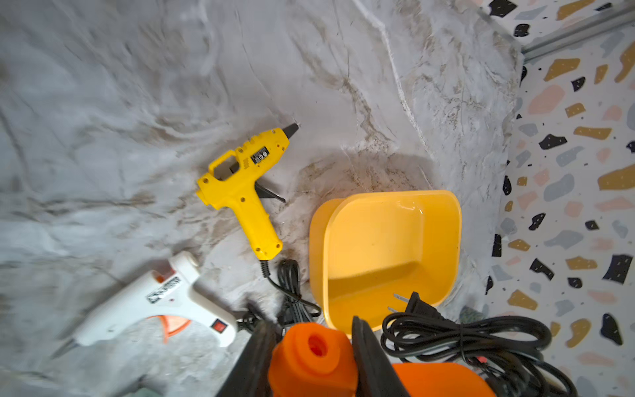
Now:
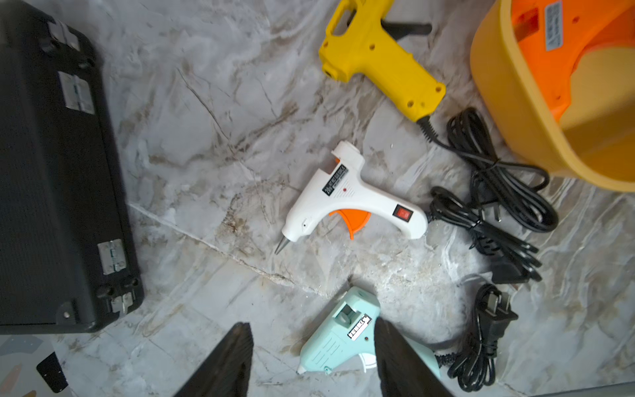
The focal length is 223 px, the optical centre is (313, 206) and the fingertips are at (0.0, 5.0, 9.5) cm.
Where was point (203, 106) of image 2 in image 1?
[7, 134]
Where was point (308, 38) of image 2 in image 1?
[192, 149]
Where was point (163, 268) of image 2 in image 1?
out of view
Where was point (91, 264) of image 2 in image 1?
out of view
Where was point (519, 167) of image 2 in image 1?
[309, 305]
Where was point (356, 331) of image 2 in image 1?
out of view
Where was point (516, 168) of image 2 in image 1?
[308, 305]
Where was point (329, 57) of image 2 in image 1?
[205, 192]
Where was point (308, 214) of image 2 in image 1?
[119, 318]
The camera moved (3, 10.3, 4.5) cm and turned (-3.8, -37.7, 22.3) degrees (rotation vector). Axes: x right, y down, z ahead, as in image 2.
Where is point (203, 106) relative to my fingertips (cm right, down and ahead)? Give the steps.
Same point in image 1: (7, 134)
Lens distortion: small
With the camera's turn undone = (7, 134) rotated by (3.8, 37.7, -22.3) degrees = (241, 202)
Disparity in y = 202 - 106 = 96 px
Pixels from centre = 202 - 206 = -4 px
Depth = (focal length * move down - pixels from centre * move ahead) / disparity = (223 * 10.3 - (-4) * 4.5) / 96 = (2296.9 - (-18)) / 96 = 2314.9 / 96 = 24.1 cm
Right of the camera ≈ -12.0 cm
Down from the camera ≈ -10.2 cm
From the fingertips = (right, down, depth) - fingertips = (-12.0, -10.2, 24.1) - (0.0, 5.0, 9.5) = (-12.0, -15.2, 14.6) cm
Would the fingertips close on that exact spot? no
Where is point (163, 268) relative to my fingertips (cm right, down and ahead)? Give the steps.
Same point in image 1: out of view, so can't triangulate
Depth by eye ≈ 27.4 cm
Right of the camera ≈ -18.5 cm
Down from the camera ≈ 7.1 cm
From the fingertips = (right, down, depth) - fingertips = (-18.5, 7.1, 27.4) - (0.0, 5.0, 9.5) = (-18.5, 2.1, 17.9) cm
Would the fingertips close on that exact spot? no
